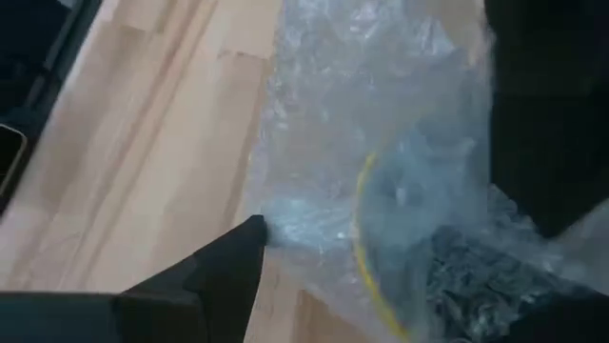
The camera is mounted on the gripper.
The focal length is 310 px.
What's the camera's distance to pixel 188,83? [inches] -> Estimated at 7.7 inches.
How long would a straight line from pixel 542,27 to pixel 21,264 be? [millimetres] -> 251 millimetres
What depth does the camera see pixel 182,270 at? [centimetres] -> It's 6.5 centimetres away.
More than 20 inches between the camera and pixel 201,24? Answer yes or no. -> no
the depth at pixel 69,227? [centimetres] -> I'd estimate 17.6 centimetres.
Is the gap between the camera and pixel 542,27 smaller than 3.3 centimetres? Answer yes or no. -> no
